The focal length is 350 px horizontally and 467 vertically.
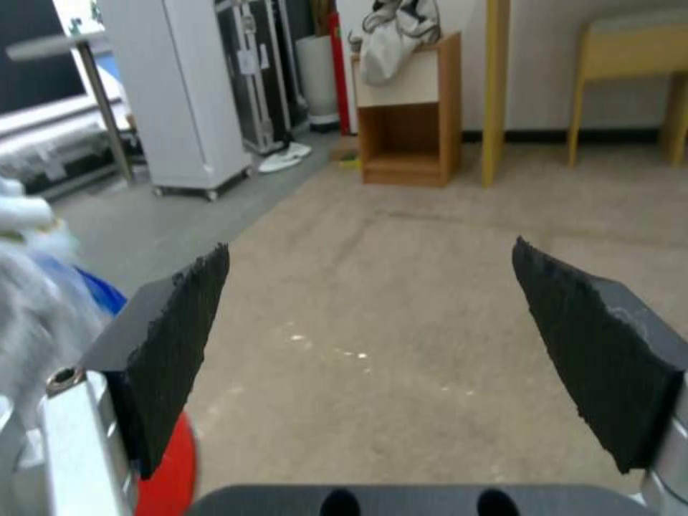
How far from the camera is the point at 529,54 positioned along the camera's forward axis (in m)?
1.588

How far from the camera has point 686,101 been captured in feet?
3.911

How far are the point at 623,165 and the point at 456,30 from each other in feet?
2.824

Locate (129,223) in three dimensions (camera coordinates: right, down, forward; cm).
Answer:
(-115.7, -13.5, 188.2)

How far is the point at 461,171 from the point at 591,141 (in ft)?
1.907

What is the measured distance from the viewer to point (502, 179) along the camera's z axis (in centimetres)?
143.7

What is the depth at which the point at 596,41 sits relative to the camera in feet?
4.076

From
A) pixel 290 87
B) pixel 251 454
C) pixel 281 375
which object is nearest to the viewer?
pixel 251 454

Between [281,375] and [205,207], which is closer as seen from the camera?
[281,375]

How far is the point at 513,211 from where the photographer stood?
1229mm

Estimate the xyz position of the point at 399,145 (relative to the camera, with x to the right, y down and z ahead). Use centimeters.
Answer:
(28.2, -42.1, 175.9)

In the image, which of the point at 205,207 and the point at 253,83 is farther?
the point at 253,83

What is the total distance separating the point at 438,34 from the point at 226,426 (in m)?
1.226

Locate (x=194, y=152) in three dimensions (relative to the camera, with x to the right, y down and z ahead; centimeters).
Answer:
(-77.7, -40.9, 182.2)

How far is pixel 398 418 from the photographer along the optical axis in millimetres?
703

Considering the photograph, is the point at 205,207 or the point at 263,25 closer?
the point at 205,207

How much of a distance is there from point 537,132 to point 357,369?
137.5cm

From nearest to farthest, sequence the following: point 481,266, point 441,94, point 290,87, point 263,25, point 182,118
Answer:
point 481,266, point 441,94, point 182,118, point 263,25, point 290,87

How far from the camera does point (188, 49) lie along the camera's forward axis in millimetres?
1692

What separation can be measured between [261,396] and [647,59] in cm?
149.8

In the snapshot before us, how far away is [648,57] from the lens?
3.913 feet

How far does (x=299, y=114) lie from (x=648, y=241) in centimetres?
230.5

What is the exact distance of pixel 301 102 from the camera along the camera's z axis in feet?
9.030
